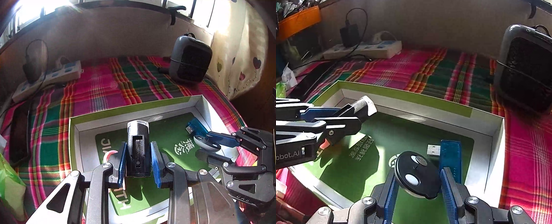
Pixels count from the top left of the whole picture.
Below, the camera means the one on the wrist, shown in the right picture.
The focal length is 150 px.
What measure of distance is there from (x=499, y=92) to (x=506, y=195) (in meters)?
0.16

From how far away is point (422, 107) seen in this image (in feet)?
0.60

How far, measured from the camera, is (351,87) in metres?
0.21

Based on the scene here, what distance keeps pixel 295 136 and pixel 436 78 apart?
0.767ft

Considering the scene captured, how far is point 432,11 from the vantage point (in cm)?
33.0

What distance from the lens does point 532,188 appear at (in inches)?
4.45

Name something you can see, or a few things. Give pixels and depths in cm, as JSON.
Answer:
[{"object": "grey heater", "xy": [532, 68], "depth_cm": 15.7}, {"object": "blue USB stick", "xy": [450, 153], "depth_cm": 13.6}, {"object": "white button", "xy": [412, 179], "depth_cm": 9.5}]

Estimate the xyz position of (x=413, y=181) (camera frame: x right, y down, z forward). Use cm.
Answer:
(0.0, 4.7, 9.4)

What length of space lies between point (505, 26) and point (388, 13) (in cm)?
31.6

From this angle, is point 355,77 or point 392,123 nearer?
point 392,123

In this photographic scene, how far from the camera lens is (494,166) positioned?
4.74 inches

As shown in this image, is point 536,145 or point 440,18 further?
point 440,18

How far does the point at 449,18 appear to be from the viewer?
0.33m

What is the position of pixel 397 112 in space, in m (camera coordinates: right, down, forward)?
(-0.022, 0.001, 0.199)

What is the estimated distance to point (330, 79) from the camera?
0.982ft

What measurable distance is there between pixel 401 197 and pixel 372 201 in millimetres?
60

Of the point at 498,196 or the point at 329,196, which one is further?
the point at 329,196

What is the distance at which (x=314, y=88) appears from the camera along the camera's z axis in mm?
280
